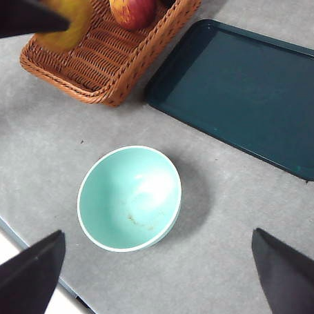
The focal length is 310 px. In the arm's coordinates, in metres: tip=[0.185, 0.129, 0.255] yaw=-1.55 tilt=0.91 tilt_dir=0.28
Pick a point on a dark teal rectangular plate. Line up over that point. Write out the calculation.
Dark teal rectangular plate: pixel (264, 96)
Where the gripper would land: (228, 297)
Error right in the image ≈ 0.069 m
Error up in the image ≈ 0.233 m
Image right, in the arm's axes = (cos(yaw), sin(yaw)) = (cos(-1.55), sin(-1.55)) = (0.021, -1.000)
Image up, in the arm's axes = (-sin(yaw), cos(yaw)) = (1.000, 0.021)
Move = error right × image right + error up × image up = 0.069 × (0.021, -1.000) + 0.233 × (1.000, 0.021) = (0.234, -0.064) m
Target = tip + move = (0.185, 0.129) + (0.234, -0.064) = (0.419, 0.065) m
Distance to move = √(0.234² + (-0.064)²) = 0.243 m
Lined up to begin with (within 0.02 m)? 0.243 ≥ 0.02, so no
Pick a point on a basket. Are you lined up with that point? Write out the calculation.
Basket: pixel (105, 55)
Where the gripper would land: (228, 297)
Error right in the image ≈ -0.156 m
Error up in the image ≈ 0.354 m
Image right, in the arm's axes = (cos(yaw), sin(yaw)) = (cos(-1.55), sin(-1.55)) = (0.021, -1.000)
Image up, in the arm's axes = (-sin(yaw), cos(yaw)) = (1.000, 0.021)
Move = error right × image right + error up × image up = -0.156 × (0.021, -1.000) + 0.354 × (1.000, 0.021) = (0.351, 0.163) m
Target = tip + move = (0.185, 0.129) + (0.351, 0.163) = (0.536, 0.292) m
Distance to move = √(0.351² + 0.163²) = 0.387 m
Lined up (within 0.02 m)? 0.387 ≥ 0.02, so no
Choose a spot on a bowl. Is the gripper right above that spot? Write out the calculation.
Bowl: pixel (128, 198)
Where the gripper would land: (228, 297)
Error right in the image ≈ -0.113 m
Error up in the image ≈ 0.115 m
Image right, in the arm's axes = (cos(yaw), sin(yaw)) = (cos(-1.55), sin(-1.55)) = (0.021, -1.000)
Image up, in the arm's axes = (-sin(yaw), cos(yaw)) = (1.000, 0.021)
Move = error right × image right + error up × image up = -0.113 × (0.021, -1.000) + 0.115 × (1.000, 0.021) = (0.113, 0.115) m
Target = tip + move = (0.185, 0.129) + (0.113, 0.115) = (0.298, 0.244) m
Distance to move = √(0.113² + 0.115²) = 0.161 m
Lined up (within 0.02 m)? 0.161 ≥ 0.02, so no
